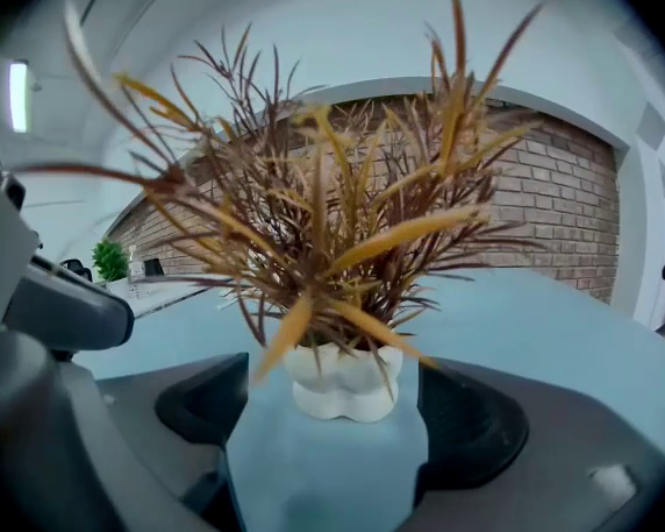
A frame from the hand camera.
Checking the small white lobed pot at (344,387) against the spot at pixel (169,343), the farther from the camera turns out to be the spot at pixel (169,343).
